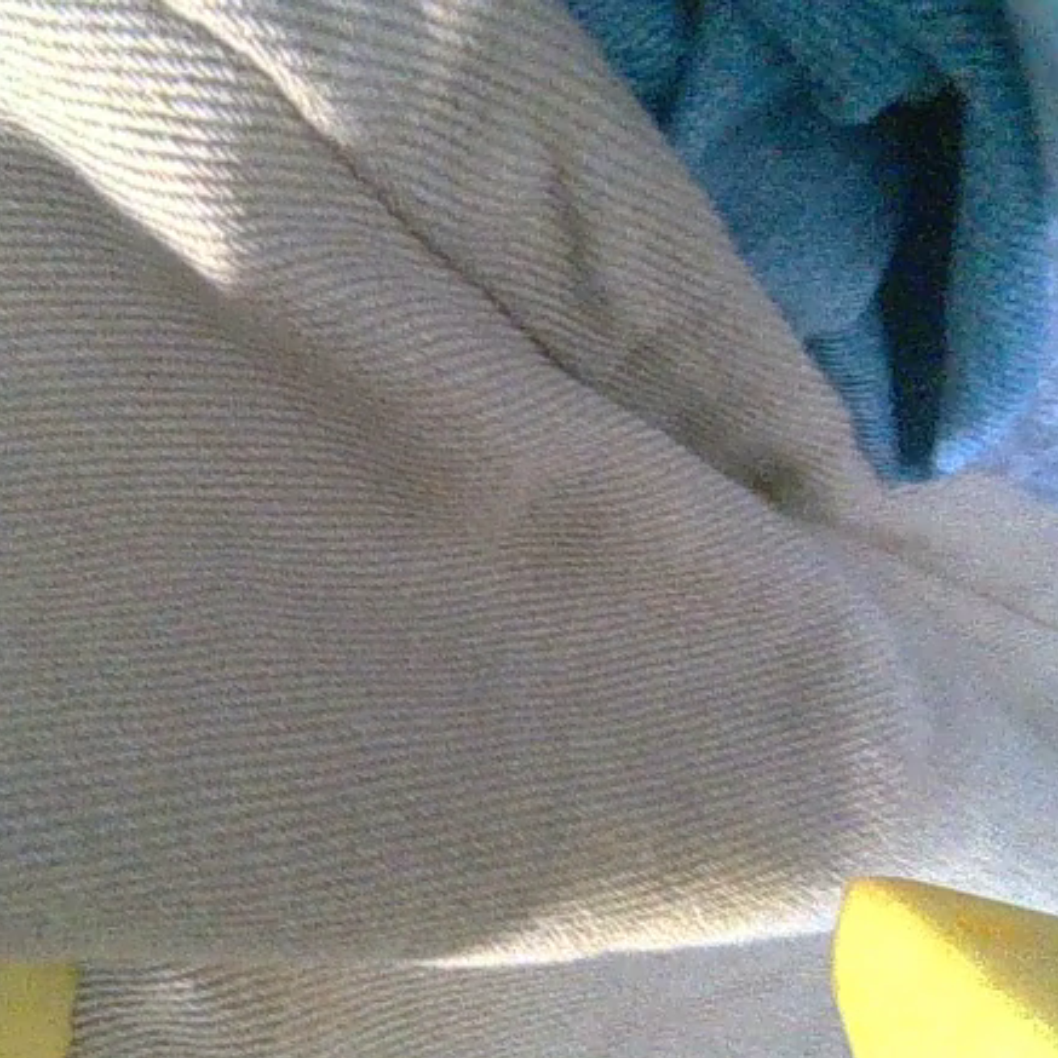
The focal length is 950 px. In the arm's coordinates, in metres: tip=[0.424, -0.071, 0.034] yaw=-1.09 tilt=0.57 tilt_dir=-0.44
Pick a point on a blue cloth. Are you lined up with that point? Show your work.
Blue cloth: pixel (889, 151)
Where the gripper would land: (439, 939)
Gap right in the image ≈ 0.037 m
Gap up in the image ≈ 0.075 m
Image right, in the arm's axes = (cos(yaw), sin(yaw)) = (cos(-1.09), sin(-1.09)) = (0.462, -0.887)
Image up, in the arm's axes = (-sin(yaw), cos(yaw)) = (0.887, 0.462)
Move = gap right × image right + gap up × image up = 0.037 × (0.462, -0.887) + 0.075 × (0.887, 0.462) = (0.084, 0.002) m
New position = tip + move = (0.424, -0.071) + (0.084, 0.002) = (0.508, -0.069) m
Distance to move = √(0.084² + 0.002²) = 0.084 m
Lined up (within 0.02 m)? 0.084 ≥ 0.02, so no
